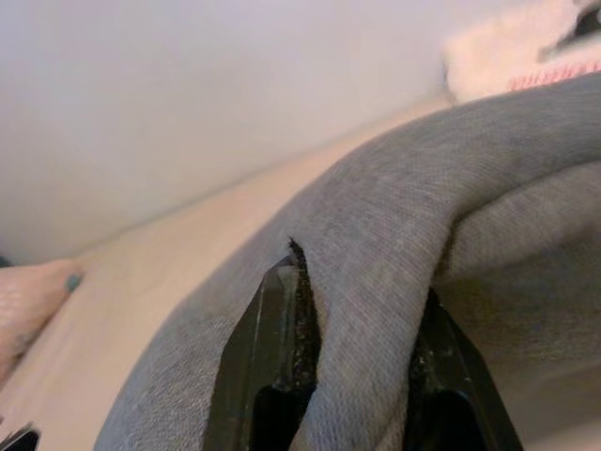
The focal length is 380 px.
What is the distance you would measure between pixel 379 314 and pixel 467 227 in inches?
1.17

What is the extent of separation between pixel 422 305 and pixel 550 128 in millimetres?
59

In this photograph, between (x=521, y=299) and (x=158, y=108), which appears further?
(x=158, y=108)

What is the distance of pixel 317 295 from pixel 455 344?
0.091 ft

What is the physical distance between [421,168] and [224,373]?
2.39 inches

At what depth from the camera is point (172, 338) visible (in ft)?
0.403

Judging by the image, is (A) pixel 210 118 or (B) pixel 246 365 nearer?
(B) pixel 246 365

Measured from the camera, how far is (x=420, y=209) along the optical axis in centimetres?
7.7

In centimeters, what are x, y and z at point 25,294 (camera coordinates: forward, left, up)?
(82.9, 60.1, -16.2)

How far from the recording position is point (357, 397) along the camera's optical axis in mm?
63

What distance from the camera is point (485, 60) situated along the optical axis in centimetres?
70.4

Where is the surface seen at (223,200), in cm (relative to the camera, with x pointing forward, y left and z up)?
(89.2, 18.1, 4.6)

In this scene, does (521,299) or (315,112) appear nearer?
(521,299)

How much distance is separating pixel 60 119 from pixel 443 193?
3.179 ft

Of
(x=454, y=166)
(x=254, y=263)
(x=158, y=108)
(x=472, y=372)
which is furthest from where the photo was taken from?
(x=158, y=108)

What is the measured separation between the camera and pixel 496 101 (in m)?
0.112

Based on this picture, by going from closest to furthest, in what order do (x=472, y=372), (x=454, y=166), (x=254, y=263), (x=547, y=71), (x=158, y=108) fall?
(x=472, y=372), (x=454, y=166), (x=254, y=263), (x=547, y=71), (x=158, y=108)

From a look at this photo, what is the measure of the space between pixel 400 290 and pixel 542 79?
67.0cm

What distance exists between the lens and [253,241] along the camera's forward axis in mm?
145

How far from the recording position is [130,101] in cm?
81.6

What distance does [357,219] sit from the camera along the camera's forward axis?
0.086 metres

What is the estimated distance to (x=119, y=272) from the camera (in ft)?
2.795

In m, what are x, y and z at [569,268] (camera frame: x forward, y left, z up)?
(0.087, -0.062, -0.011)
